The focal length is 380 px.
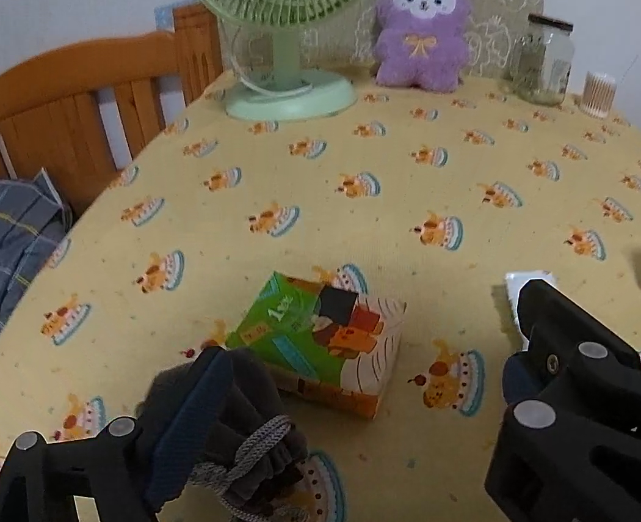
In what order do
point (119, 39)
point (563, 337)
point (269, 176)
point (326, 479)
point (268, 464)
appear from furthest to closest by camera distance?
point (119, 39), point (269, 176), point (326, 479), point (268, 464), point (563, 337)

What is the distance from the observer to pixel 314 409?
161 millimetres

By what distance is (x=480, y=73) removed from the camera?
547 mm

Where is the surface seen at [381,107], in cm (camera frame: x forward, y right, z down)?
(42.8, 7.1, -18.6)

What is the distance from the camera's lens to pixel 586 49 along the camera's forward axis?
0.467 meters

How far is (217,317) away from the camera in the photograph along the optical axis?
203 millimetres

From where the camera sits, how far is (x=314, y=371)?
5.86 inches

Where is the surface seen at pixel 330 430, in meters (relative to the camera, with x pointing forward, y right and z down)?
(0.153, 0.003, 0.074)

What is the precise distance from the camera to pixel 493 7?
464mm

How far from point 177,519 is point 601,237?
0.325 meters

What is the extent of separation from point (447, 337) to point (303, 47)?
558 millimetres

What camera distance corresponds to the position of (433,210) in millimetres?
266

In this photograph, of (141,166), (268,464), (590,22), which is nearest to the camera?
(268,464)

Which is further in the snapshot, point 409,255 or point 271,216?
point 271,216

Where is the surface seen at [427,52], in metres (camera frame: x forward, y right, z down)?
(0.443, 0.140, -0.286)

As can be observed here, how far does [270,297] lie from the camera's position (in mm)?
180

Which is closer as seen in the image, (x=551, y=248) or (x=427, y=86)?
(x=551, y=248)

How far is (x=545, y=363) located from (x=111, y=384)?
0.195 m

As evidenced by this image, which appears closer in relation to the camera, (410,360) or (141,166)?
(410,360)

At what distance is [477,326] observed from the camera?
0.616 feet

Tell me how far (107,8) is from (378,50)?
20.75 inches

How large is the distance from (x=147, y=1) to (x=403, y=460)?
0.745 meters

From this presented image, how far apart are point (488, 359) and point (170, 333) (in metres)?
0.169
